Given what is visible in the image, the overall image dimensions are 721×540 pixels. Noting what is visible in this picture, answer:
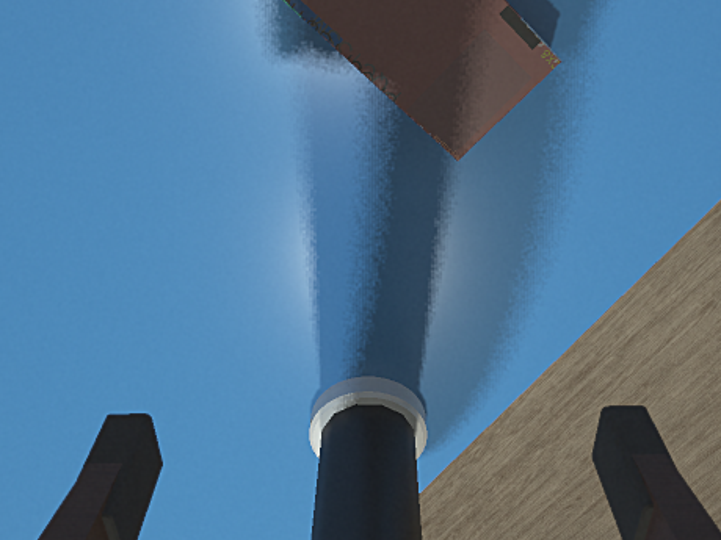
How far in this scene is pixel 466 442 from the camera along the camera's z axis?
54.5cm

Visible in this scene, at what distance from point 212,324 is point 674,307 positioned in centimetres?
128.8

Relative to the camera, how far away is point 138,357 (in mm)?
507

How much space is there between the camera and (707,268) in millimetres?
1445

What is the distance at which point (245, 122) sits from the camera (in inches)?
16.30

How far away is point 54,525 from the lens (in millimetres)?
131

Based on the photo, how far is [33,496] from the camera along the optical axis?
0.586 meters

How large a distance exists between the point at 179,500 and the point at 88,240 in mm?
252

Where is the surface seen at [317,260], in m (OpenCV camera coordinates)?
(-0.029, -0.006, 0.462)

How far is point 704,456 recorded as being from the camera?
1.727m

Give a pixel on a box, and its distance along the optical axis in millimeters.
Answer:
(411,16), 353 millimeters

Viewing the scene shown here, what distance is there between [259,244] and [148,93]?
0.116 meters

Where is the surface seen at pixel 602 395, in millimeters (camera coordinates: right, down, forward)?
(583, 302, 1629)

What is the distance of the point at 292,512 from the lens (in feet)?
1.938
